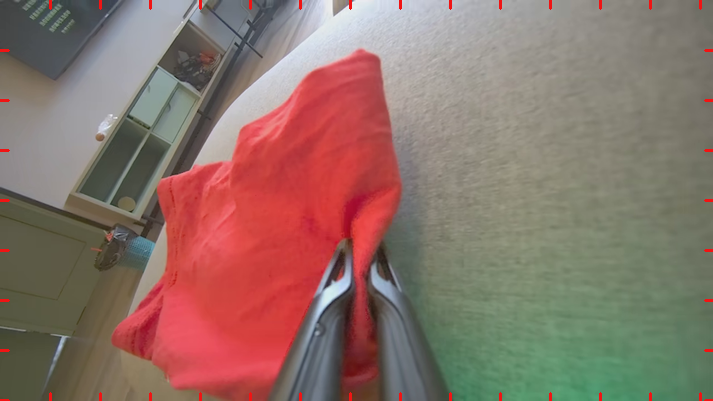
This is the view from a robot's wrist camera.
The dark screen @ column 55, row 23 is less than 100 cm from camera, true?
No.
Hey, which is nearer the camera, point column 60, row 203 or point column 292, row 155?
Point column 292, row 155.
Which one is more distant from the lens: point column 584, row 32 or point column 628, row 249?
Point column 584, row 32.
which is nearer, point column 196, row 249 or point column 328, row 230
Point column 328, row 230.
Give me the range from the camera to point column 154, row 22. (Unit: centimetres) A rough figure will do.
211 cm.
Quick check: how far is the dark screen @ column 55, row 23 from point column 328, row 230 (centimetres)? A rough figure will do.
269 cm.
